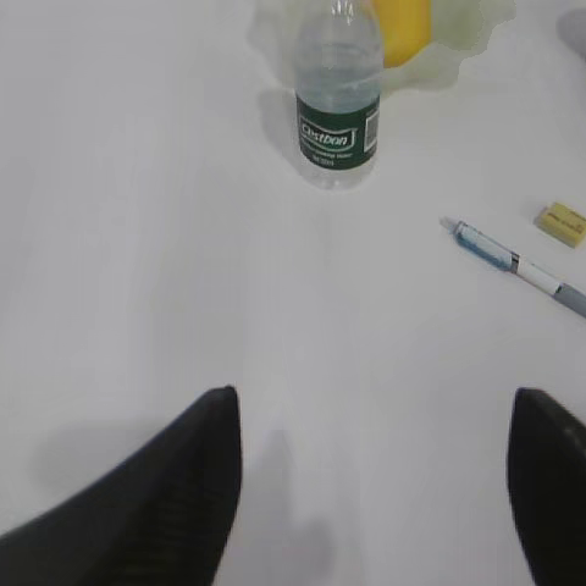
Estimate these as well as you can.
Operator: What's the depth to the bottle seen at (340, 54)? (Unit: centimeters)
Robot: 36.7 centimeters
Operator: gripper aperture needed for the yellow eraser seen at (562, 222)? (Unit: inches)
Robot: 0.9 inches
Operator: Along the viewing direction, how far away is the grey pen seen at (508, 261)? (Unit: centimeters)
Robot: 41.6 centimeters
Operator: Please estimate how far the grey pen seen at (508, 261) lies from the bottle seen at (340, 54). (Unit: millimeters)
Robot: 177 millimeters
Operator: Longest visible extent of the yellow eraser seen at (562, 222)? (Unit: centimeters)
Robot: 3.4 centimeters
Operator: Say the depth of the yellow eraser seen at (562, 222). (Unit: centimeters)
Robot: 43.2 centimeters
